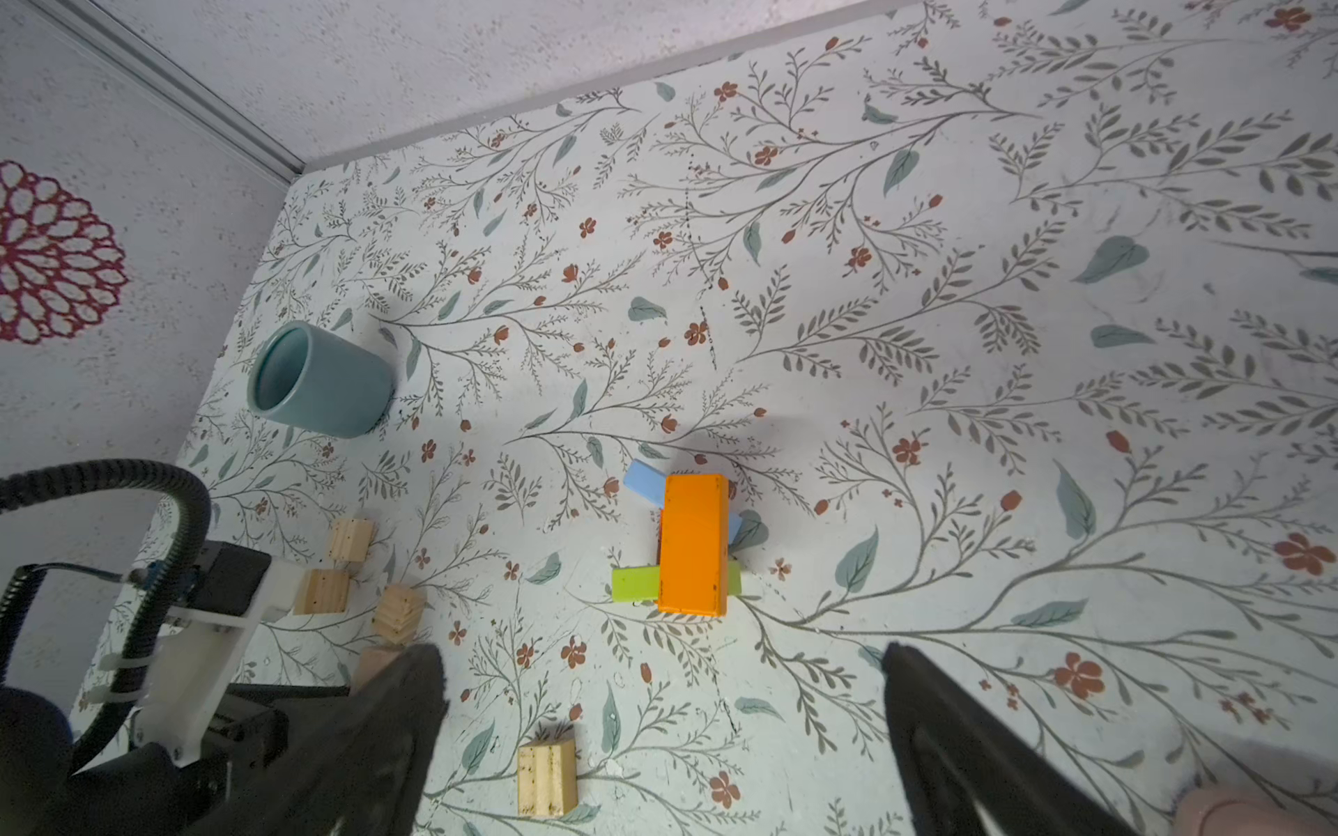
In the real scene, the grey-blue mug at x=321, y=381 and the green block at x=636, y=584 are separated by 30 cm, point to point.
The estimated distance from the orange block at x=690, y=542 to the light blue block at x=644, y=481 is 5 cm.
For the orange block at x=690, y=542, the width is 3 cm.
